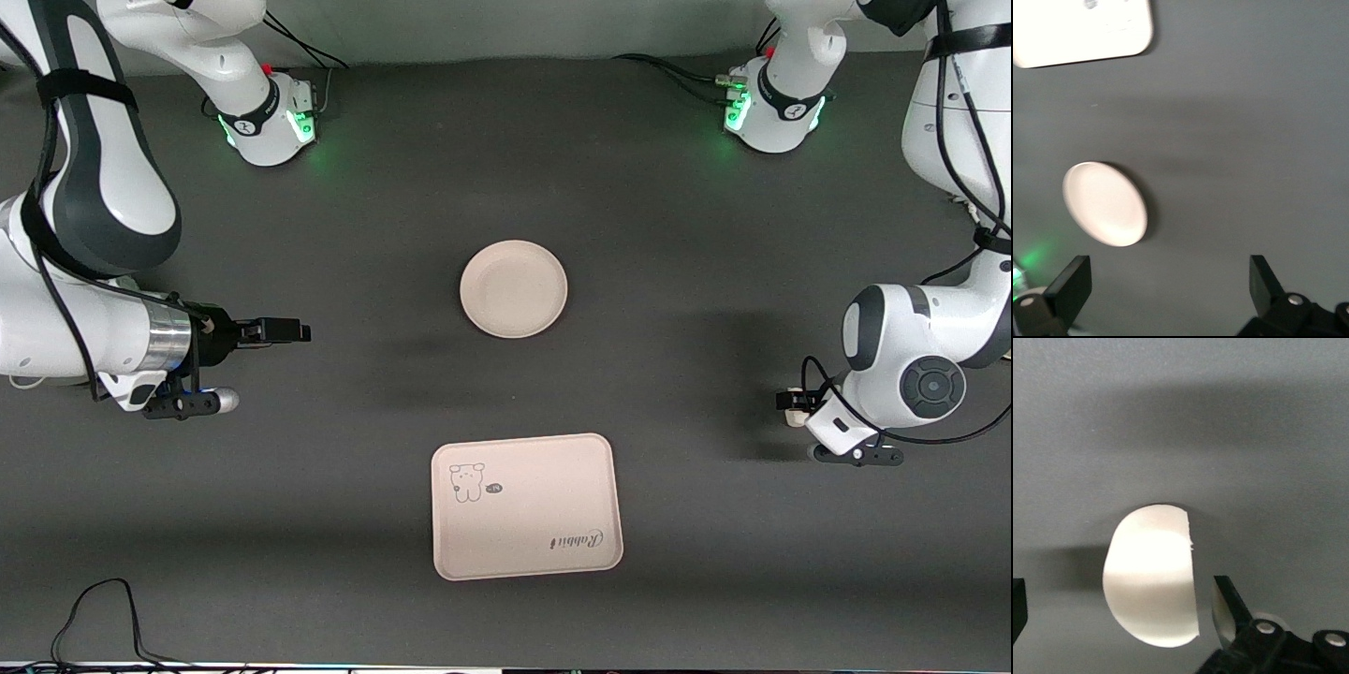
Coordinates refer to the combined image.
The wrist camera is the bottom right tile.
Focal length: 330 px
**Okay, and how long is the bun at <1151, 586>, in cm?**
6.5

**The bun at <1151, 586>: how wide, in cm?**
4.1

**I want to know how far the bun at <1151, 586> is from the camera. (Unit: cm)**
14.4

